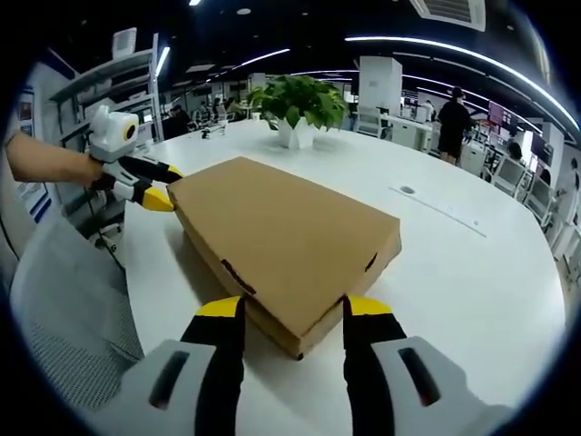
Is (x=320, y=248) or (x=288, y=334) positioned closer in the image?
(x=288, y=334)

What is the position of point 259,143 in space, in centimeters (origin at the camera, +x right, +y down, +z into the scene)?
(-14.3, -31.6, 80.7)

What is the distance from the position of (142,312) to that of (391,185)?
1.882ft

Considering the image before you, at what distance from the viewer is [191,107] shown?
16.859ft

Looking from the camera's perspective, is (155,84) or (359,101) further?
(359,101)

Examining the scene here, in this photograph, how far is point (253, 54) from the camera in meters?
4.278

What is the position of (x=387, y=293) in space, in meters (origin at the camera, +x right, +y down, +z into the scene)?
(0.119, 0.098, 0.202)

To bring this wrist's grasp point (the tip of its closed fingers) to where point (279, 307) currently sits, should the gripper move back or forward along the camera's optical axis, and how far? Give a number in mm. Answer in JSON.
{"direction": "back", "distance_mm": 27}

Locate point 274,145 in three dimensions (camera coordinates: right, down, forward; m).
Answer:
(-0.069, -0.287, 0.760)

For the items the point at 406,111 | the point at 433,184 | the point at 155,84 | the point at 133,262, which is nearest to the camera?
the point at 133,262

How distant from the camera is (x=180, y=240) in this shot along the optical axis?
0.960 feet

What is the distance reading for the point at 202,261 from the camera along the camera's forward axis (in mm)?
256

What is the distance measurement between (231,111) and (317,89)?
515.5cm

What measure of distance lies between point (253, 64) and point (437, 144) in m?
6.250

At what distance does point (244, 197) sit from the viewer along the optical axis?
0.208 meters

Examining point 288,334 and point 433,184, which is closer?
point 288,334

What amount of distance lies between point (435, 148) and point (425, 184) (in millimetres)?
2458

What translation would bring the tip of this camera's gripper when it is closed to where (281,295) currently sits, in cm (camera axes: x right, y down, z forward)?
(-1.7, -0.7, -2.0)

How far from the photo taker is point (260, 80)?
5.529 m

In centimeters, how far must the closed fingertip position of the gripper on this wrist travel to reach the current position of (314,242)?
3.9

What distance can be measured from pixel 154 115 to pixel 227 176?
2197 millimetres

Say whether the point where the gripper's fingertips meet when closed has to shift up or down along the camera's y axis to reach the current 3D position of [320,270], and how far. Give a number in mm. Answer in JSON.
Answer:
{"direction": "up", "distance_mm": 18}

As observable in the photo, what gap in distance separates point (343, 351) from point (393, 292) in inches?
3.93

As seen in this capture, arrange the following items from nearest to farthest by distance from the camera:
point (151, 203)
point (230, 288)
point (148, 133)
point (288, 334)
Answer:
point (288, 334), point (230, 288), point (151, 203), point (148, 133)

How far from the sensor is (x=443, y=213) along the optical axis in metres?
0.342

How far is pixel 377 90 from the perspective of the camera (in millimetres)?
4083

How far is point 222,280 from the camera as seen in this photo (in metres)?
0.146
